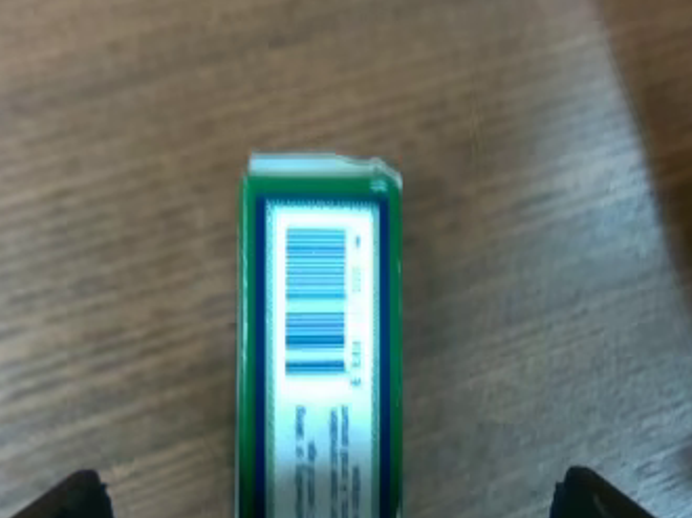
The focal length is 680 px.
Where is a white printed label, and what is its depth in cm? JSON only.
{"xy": [323, 235], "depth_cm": 10.5}
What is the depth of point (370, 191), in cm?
10.7
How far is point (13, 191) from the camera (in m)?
0.127
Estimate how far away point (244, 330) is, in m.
0.105
